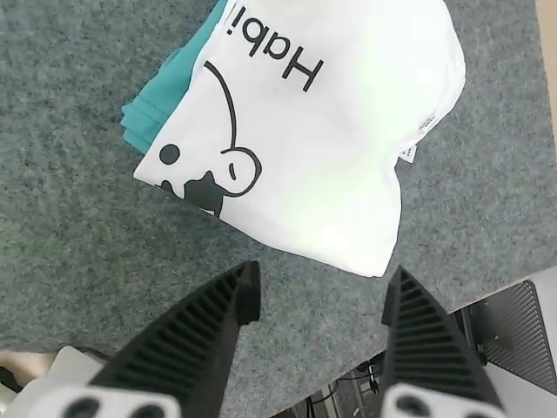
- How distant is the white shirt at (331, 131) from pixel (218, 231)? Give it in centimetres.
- Somewhere around 10.8 centimetres.
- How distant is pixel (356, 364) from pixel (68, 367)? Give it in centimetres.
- Somewhere around 19.4 centimetres.
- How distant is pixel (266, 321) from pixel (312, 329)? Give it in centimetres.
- Somewhere around 3.7 centimetres.
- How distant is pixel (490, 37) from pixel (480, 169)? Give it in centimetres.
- Somewhere around 11.1 centimetres.
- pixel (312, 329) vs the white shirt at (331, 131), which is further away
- Pixel (312, 329) is the more distant one.
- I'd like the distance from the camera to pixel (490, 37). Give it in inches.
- That's 13.1 inches.
